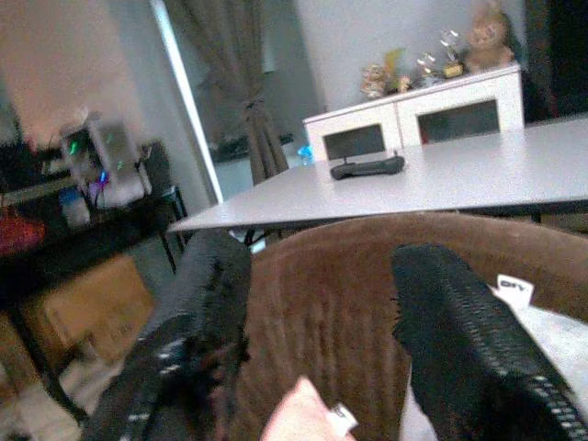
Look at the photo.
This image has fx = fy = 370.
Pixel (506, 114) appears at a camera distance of 1.064m.
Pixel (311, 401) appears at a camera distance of 0.354m.
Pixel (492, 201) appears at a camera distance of 0.575m.
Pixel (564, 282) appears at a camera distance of 0.393m.
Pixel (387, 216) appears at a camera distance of 0.610m.
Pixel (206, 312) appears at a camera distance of 0.064m.
